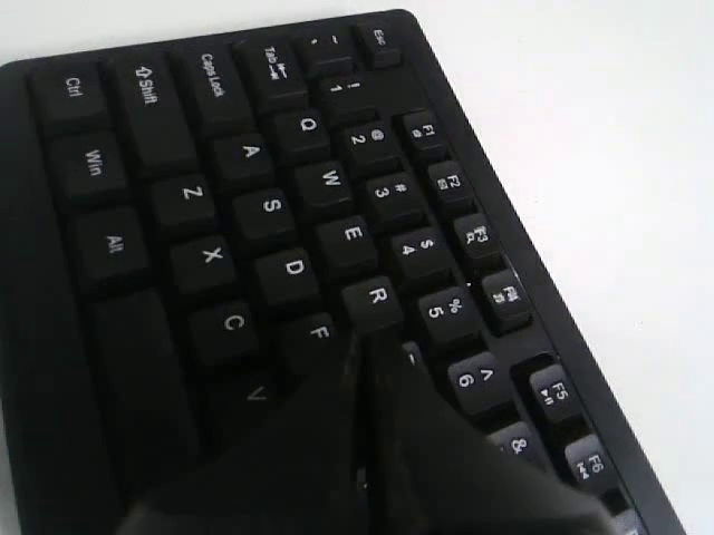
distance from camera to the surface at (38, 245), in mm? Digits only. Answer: 137
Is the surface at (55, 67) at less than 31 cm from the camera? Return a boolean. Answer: True
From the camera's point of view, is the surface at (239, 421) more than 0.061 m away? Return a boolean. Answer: True
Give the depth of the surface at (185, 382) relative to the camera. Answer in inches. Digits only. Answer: 5.1
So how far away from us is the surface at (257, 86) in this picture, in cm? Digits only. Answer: 16.5
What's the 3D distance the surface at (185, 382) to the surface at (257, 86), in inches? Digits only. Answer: 3.5
